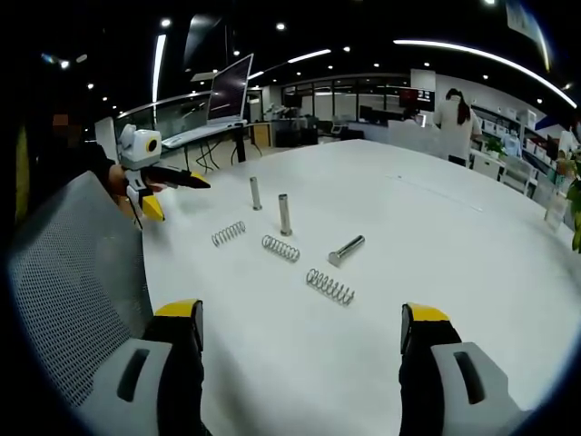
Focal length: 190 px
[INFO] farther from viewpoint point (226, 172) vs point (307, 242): Point (226, 172)
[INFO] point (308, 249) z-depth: 24 centimetres
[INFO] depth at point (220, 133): 51 centimetres
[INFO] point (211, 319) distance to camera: 16 centimetres
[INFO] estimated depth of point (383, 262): 21 centimetres
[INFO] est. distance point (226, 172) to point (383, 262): 53 centimetres
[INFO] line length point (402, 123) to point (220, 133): 116 centimetres
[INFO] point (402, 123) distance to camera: 105 centimetres
